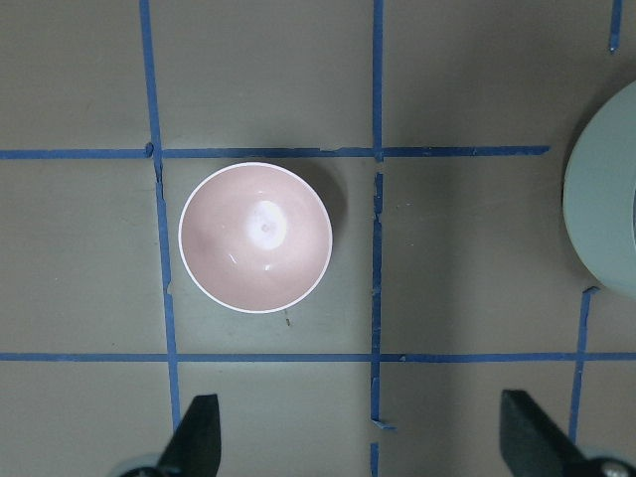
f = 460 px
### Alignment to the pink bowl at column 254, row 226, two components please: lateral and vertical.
88 mm left; 34 mm up

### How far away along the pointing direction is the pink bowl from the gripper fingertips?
352 mm

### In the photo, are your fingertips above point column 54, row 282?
no

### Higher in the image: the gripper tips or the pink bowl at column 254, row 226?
the pink bowl at column 254, row 226

